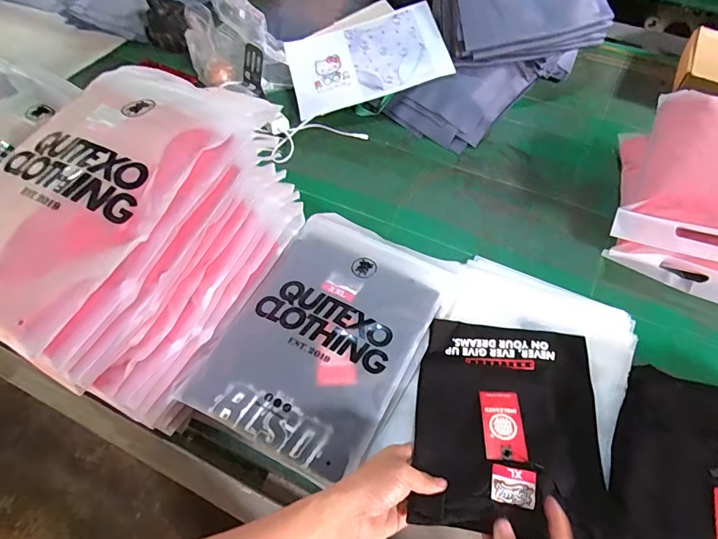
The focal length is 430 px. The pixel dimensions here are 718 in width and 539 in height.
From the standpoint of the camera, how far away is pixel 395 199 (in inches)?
30.59

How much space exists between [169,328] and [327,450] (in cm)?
23.7

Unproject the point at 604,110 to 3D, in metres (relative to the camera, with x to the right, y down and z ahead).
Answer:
(0.540, -0.347, 0.876)

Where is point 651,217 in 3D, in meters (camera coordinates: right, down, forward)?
(0.442, -0.079, 0.596)

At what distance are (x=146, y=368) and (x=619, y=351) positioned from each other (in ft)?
2.02

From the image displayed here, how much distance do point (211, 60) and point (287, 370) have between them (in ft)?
2.57

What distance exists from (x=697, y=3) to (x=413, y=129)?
4.924ft

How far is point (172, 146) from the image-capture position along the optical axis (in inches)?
18.48

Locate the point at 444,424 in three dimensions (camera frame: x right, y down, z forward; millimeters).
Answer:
(108, 192, 520)

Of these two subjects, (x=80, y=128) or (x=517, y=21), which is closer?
(x=80, y=128)

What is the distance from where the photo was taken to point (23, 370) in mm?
681

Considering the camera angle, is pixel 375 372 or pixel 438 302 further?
pixel 438 302

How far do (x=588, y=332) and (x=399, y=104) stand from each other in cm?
59.2

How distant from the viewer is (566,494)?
1.475ft

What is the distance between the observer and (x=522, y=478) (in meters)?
0.45

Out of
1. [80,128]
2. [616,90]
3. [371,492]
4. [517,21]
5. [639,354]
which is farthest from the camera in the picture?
[616,90]

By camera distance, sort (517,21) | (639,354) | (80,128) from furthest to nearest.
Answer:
1. (517,21)
2. (639,354)
3. (80,128)

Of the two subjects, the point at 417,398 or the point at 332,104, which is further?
the point at 332,104

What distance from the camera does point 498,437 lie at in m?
0.49

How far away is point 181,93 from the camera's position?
53.9cm

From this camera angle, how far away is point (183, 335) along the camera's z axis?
0.56m

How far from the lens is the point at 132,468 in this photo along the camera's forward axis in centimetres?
150.0

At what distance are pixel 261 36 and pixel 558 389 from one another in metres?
0.90
